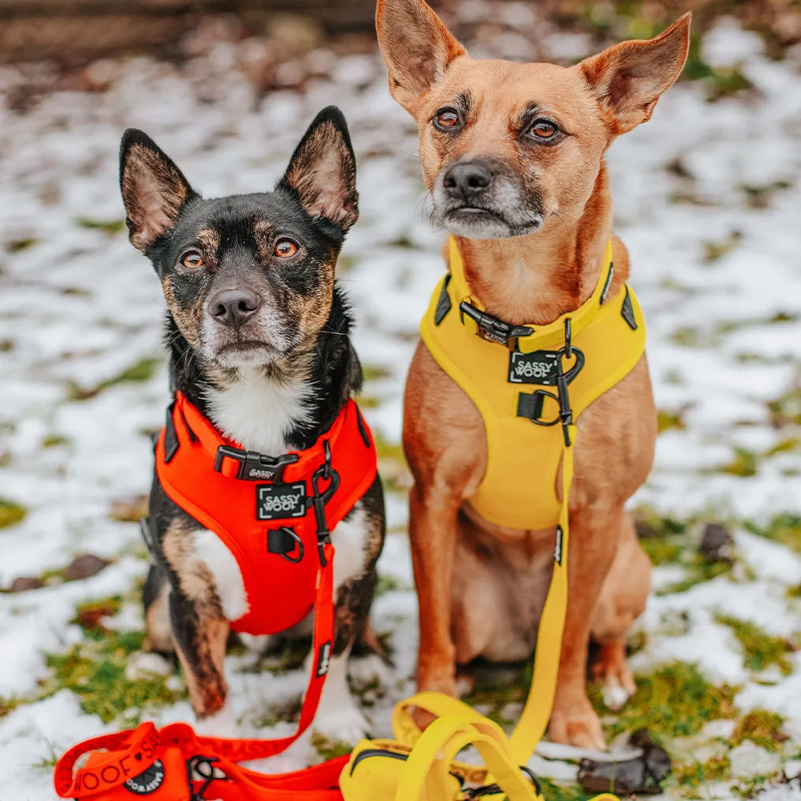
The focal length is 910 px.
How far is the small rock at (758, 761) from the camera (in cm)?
285.2
